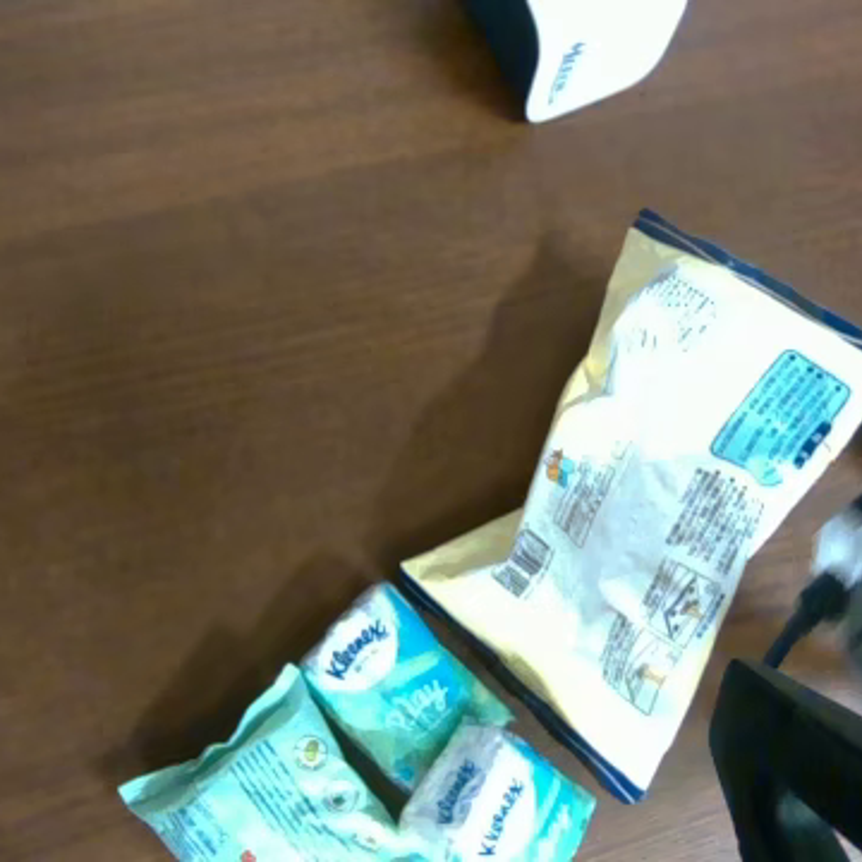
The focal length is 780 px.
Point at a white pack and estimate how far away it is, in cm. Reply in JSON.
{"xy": [729, 381], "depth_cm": 33.6}
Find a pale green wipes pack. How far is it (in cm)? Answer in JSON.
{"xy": [266, 800], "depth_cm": 28.8}
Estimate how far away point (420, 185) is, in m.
0.405
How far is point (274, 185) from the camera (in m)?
0.397
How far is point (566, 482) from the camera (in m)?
0.318
